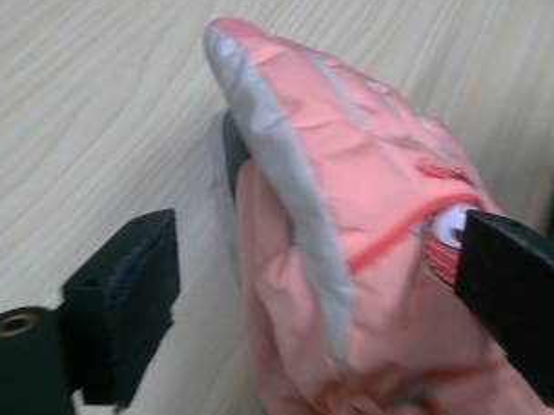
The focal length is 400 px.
Operator: In this image, which is closer: the point at x=181, y=19 or the point at x=296, y=70?
Robot: point at x=296, y=70
Operator: In this image, which is closer: the point at x=28, y=272 or the point at x=531, y=241?
Robot: point at x=531, y=241
Operator: In this image, which is closer: the point at x=343, y=252 or the point at x=440, y=50?
Robot: point at x=343, y=252
Operator: How far away from the viewer does the point at x=354, y=346 sit? Use inches.
Robot: 3.7
Operator: How far from the point at x=354, y=346 is the point at x=531, y=241? Use inches.
Robot: 1.8
Operator: what's the real distance the point at x=28, y=272 to the point at x=343, y=252
Use inches.
Robot: 6.2
Operator: Checking: how far is the point at x=181, y=19 from the point at x=296, y=70? Use inches.
Robot: 6.5
